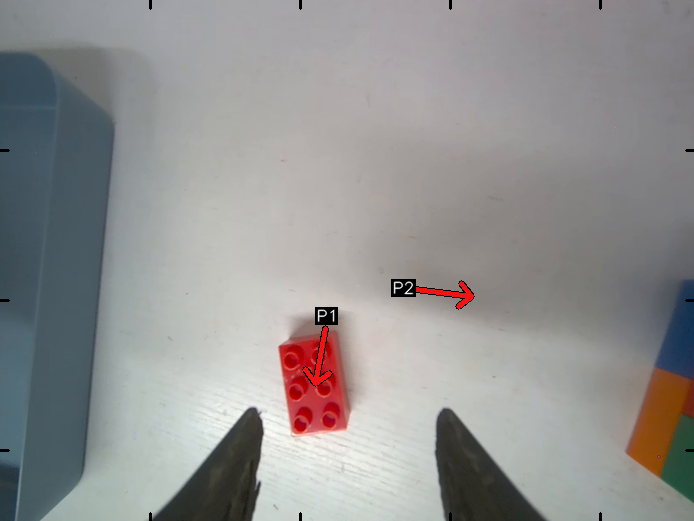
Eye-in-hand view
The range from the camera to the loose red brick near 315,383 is 16.3 cm.
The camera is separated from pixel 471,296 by 17.4 cm.
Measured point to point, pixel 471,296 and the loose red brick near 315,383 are 10.2 cm apart.
